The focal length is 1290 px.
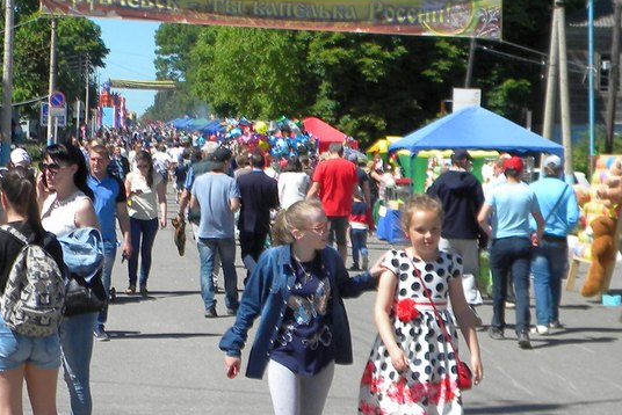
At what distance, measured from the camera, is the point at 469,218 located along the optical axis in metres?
12.2

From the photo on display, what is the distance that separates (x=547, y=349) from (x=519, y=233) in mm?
1051

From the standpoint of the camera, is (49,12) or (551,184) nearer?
(551,184)

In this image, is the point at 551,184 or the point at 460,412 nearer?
the point at 460,412

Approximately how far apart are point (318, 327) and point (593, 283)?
10431 millimetres

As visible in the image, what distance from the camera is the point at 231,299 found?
1319 cm

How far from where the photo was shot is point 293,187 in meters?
15.7

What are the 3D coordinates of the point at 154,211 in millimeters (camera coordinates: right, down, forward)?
(-1712, 44, 14175)

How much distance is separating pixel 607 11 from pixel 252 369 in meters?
52.2

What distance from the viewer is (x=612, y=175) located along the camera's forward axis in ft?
48.9

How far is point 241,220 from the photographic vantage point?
43.3 ft

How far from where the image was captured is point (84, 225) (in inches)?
257

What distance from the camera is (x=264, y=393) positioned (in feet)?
30.2

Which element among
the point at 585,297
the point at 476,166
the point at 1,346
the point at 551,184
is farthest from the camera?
the point at 476,166

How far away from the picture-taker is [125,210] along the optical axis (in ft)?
38.0

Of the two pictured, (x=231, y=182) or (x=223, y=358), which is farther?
(x=231, y=182)

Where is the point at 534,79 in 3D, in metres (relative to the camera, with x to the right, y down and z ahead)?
(8.94, -5.14, 51.97)

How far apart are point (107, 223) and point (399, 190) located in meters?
15.5

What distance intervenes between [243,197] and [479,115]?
10651 mm

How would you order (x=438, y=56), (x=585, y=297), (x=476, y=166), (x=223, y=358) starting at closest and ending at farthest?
1. (x=223, y=358)
2. (x=585, y=297)
3. (x=476, y=166)
4. (x=438, y=56)

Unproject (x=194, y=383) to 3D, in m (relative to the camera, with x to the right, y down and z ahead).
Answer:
(-0.85, 1.28, 9.47)

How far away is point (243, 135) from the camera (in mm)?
33042

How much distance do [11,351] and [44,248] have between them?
0.47 metres
